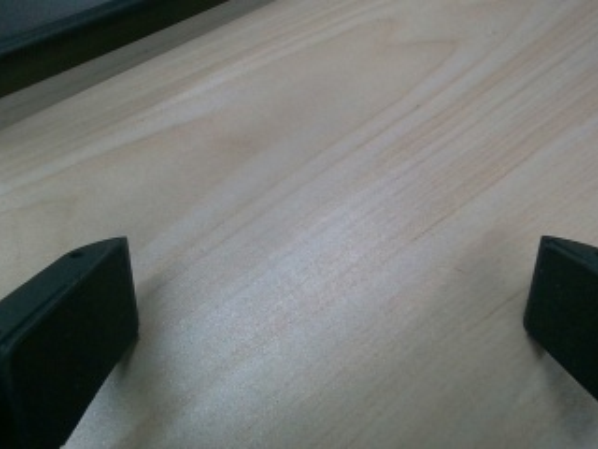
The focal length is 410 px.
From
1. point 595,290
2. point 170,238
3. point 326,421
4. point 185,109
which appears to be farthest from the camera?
point 185,109

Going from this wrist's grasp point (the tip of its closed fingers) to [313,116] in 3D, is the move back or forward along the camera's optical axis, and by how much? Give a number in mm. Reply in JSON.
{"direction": "forward", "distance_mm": 23}

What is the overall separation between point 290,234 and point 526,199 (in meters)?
0.072

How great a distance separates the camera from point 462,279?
0.110 metres

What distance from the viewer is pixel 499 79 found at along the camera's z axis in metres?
0.147

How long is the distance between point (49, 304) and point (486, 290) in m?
0.100

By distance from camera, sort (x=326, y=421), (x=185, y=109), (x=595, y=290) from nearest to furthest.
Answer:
(x=595, y=290) < (x=326, y=421) < (x=185, y=109)

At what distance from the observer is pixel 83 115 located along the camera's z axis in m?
0.135

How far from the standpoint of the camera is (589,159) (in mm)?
131

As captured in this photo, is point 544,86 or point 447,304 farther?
point 544,86

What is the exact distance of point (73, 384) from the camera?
0.213ft

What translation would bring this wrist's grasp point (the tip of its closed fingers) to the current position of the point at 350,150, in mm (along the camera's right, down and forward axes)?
(9, -31, 16)

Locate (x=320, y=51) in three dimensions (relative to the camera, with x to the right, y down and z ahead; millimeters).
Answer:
(8, -65, 152)

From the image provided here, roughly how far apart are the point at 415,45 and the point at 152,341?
0.138 m

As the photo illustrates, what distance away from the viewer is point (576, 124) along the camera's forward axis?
138 mm

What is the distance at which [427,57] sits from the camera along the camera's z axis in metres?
0.152

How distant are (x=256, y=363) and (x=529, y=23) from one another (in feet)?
0.546

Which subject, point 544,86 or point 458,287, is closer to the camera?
point 458,287

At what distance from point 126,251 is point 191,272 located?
27 mm

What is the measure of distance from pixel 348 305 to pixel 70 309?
0.213 ft

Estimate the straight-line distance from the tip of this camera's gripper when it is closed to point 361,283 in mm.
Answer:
14

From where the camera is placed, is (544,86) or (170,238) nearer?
(170,238)

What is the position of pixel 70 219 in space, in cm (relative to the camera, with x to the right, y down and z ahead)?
(-6.7, -0.1, 11.6)

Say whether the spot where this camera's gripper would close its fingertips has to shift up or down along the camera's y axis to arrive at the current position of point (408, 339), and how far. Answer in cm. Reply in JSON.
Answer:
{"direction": "down", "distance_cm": 2.1}

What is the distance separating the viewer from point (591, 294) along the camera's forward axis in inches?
2.84

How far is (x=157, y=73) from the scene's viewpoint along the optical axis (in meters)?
0.145

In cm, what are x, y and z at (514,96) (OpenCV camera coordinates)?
(7.6, -4.5, 14.3)
